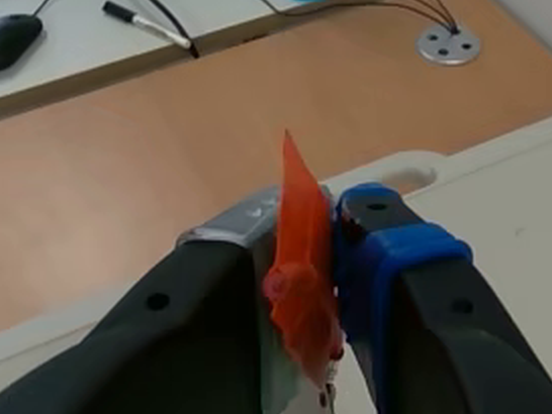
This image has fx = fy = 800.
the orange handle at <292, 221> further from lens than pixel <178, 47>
No.
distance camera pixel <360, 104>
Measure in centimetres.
About 85.4 cm.
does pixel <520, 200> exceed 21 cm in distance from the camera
Yes.
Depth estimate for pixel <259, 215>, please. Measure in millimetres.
About 116 mm.
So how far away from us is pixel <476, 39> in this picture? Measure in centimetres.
About 90.8 cm.
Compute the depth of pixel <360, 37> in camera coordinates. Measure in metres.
About 0.933 m.
